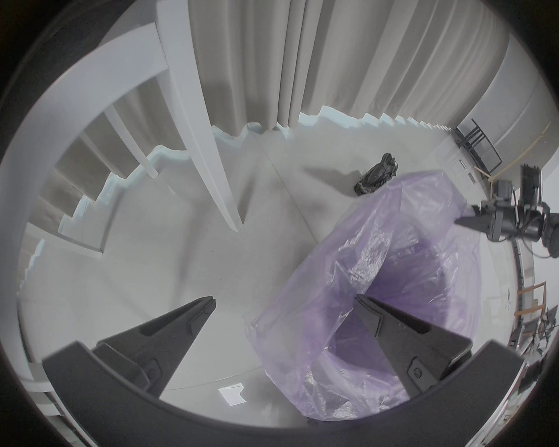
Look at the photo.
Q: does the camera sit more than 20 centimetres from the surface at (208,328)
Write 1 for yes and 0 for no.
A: 1
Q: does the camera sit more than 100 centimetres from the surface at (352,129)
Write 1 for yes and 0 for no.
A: 0
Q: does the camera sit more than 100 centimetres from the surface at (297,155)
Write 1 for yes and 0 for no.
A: 0
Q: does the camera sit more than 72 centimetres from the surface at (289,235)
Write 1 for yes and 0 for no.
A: 0
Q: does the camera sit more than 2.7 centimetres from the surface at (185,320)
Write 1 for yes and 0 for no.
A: 1
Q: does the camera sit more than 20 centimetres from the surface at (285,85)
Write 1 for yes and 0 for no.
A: 1
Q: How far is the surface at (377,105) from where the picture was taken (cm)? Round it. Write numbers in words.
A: Fifty-eight centimetres.
